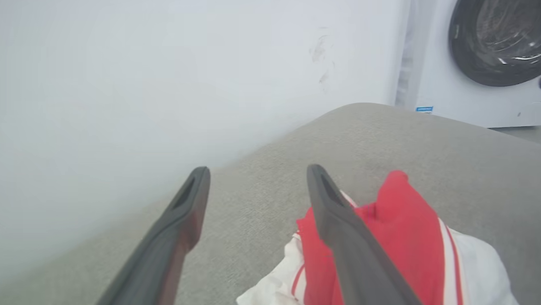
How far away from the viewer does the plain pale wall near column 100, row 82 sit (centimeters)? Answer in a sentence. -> The distance from the camera to the plain pale wall near column 100, row 82 comes out to 42.4 centimeters.
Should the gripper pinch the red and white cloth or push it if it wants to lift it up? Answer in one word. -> Pinch
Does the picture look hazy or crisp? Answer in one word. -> Hazy
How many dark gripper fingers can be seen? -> There are two dark gripper fingers in view.
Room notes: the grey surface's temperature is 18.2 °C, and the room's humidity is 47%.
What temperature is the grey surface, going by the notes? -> The grey surface is at 18.2 °C.
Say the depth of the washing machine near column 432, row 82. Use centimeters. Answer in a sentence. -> The range from the camera to the washing machine near column 432, row 82 is 108.2 centimeters.
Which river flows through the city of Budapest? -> The Danube
